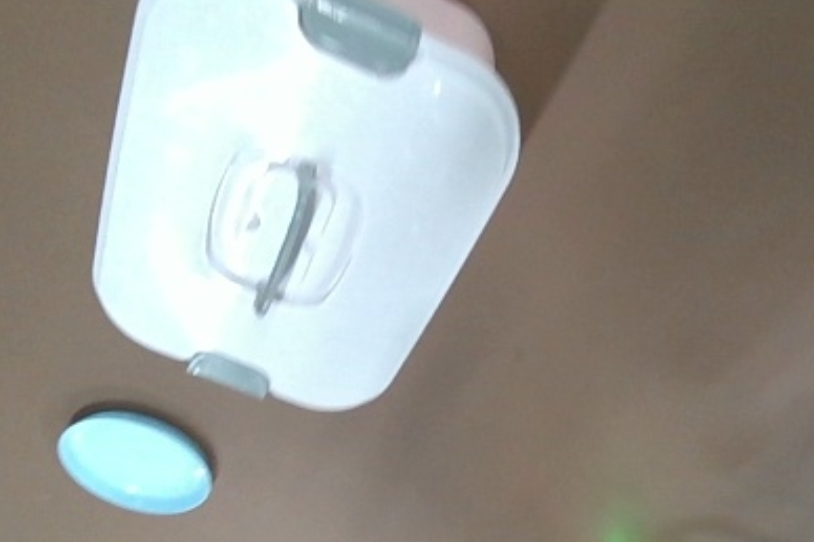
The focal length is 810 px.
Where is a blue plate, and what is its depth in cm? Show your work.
Position in the image: (135, 461)
Opposite edges: (62, 437), (211, 487)
Apparent size = √((211 − 62)² + (487 − 437)²) = 157 px
Real size ≈ 18.7 cm
Distance = focal length × real size ÷ apparent size = 810 × 18.7 ÷ 157 = 96.5 cm
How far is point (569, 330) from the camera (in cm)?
80.0
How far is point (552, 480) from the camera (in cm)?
96.8
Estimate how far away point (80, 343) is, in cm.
87.5
